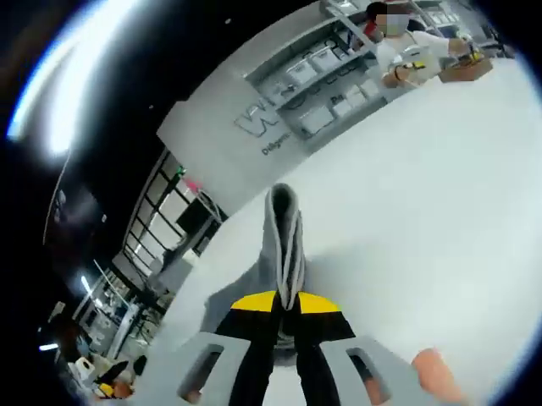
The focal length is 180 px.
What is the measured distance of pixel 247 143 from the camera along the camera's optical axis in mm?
2536

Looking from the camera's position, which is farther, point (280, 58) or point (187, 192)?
point (187, 192)

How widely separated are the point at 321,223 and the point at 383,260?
181 mm

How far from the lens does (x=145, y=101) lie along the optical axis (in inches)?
59.63

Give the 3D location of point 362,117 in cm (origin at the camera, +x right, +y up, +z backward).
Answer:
(114.8, 131.8, -206.3)

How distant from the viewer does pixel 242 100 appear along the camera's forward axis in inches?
88.61

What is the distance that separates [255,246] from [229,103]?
256.8 centimetres

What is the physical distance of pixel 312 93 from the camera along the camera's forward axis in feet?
6.906

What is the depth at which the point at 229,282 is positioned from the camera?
0.432m

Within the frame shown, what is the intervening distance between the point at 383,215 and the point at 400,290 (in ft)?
0.443

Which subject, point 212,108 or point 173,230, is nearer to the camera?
point 212,108

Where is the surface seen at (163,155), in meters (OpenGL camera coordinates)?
(-2.339, 1.126, -2.909)

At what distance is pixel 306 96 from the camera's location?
2.133 meters

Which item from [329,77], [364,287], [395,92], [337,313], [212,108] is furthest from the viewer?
[212,108]

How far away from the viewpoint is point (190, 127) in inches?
94.36

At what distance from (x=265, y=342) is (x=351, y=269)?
186mm

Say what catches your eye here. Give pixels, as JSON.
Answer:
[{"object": "brown box", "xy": [464, 69]}, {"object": "grey towel", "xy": [284, 241]}]

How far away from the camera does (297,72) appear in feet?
4.867
